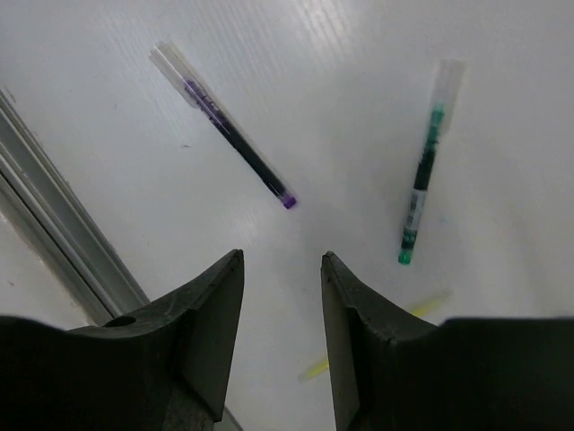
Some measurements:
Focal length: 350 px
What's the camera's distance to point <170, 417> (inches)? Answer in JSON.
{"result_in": 2.8}

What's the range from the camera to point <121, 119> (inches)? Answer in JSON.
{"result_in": 10.1}

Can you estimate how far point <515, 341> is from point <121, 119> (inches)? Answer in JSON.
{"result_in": 11.1}

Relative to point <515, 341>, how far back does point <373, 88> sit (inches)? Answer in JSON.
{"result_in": 7.7}

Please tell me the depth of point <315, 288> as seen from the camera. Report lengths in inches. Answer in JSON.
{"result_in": 11.4}

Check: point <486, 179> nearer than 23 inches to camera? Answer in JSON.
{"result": true}

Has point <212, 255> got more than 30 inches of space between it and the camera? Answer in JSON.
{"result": false}

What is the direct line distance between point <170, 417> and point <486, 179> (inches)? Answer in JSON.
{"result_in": 9.4}

